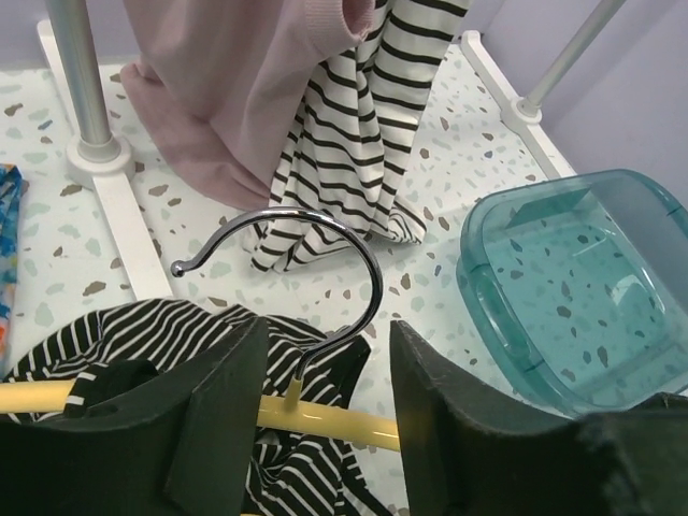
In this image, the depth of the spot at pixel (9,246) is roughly 0.349 m.
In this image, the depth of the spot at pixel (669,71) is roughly 0.572 m.
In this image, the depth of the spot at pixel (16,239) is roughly 0.362 m.
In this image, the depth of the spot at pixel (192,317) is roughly 0.313 m.
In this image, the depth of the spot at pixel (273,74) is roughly 0.272 m.
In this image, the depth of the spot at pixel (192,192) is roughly 0.438 m.
